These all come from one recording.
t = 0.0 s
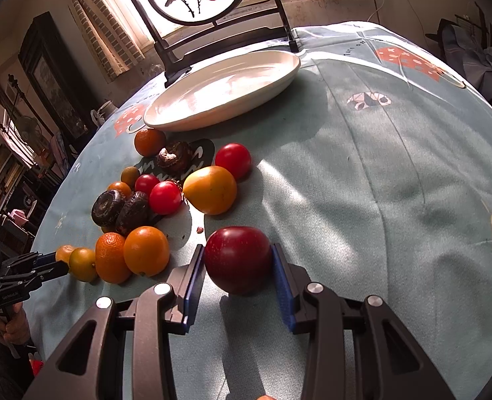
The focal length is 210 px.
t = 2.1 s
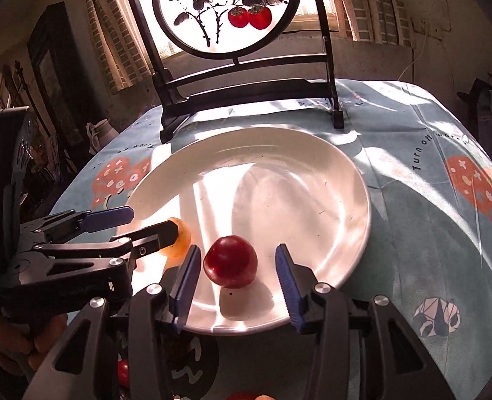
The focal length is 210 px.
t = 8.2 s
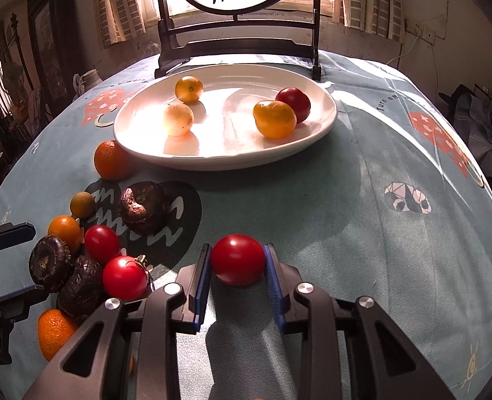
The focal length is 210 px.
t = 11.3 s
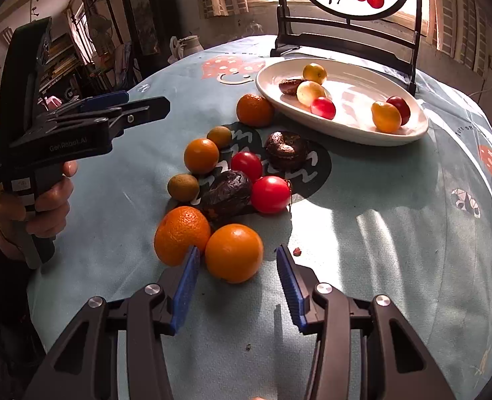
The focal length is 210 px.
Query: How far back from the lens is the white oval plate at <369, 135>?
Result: 6.3 in.
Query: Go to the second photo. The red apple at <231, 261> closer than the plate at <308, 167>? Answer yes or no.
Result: yes
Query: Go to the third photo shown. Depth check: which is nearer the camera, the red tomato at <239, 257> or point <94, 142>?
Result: The red tomato at <239, 257> is the nearer one.
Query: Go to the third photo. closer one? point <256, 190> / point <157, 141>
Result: The nearer one is point <256, 190>.
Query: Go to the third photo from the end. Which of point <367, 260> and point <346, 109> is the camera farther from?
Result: Point <346, 109>.
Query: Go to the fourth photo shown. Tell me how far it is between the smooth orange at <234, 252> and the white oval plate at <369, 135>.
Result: Roughly 6.2 in in a straight line.
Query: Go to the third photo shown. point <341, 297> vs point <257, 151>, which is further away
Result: The farther one is point <257, 151>.
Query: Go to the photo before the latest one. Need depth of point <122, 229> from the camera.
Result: I'd estimate 5.8 in.
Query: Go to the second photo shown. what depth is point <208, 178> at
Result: Maybe 10.3 in.
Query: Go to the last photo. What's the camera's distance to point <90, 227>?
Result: 7.1 in or so.
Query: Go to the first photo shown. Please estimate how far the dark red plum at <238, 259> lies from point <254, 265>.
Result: Close to 0.3 in.
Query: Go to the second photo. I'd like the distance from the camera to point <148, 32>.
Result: I'd say 11.3 in.
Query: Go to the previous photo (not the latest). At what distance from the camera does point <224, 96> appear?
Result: 10.3 in or so.
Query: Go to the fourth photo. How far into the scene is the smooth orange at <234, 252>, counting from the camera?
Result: Around 4.7 in.
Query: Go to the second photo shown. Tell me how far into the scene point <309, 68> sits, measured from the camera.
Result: I'd say 30.7 in.
